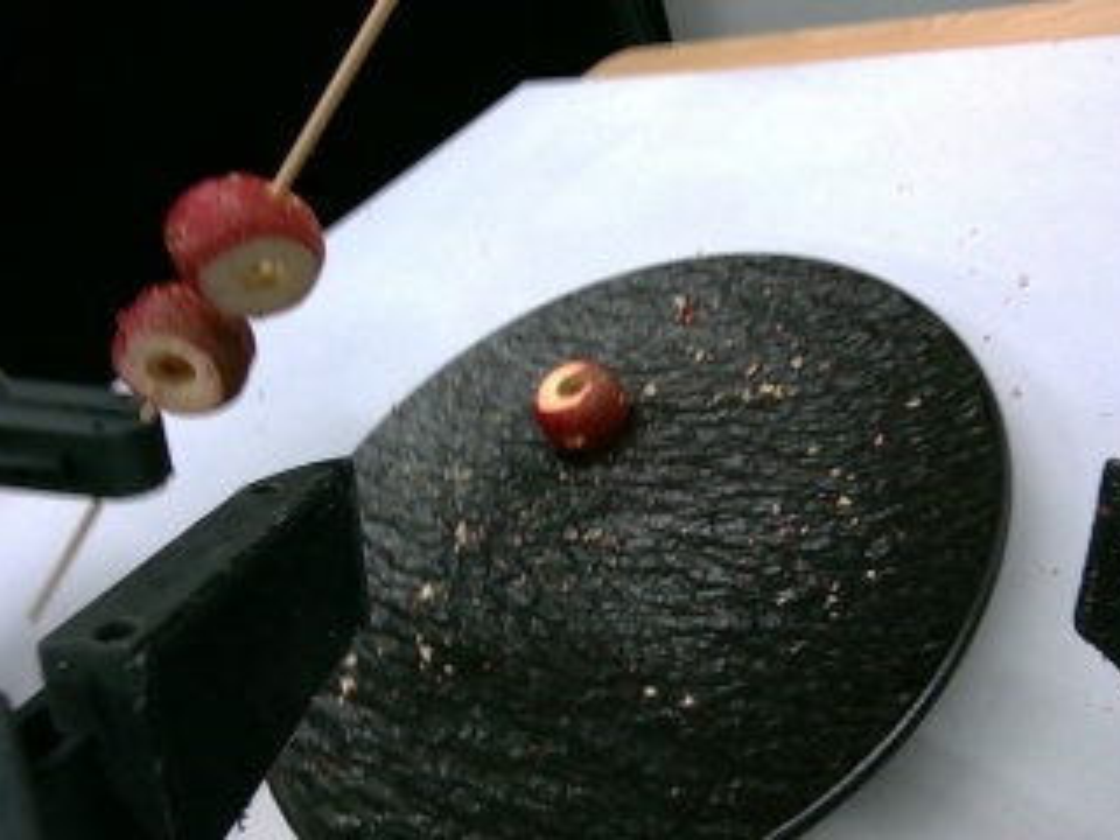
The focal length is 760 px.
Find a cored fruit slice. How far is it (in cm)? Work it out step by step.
Pixel: (239, 232)
Edges: (203, 294), (286, 194)
Size in pixels = sqrt((286 - 203)^2 + (294 - 194)^2) = 130 px
Actual size ≈ 2.9 cm
Depth = focal length * actual size / size in pixels = 760 * 2.9 / 130 = 17.0 cm
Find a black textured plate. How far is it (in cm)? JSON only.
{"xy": [659, 649], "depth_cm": 17.9}
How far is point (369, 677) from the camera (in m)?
0.201
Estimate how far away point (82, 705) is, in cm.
5.6
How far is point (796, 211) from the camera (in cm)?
31.3
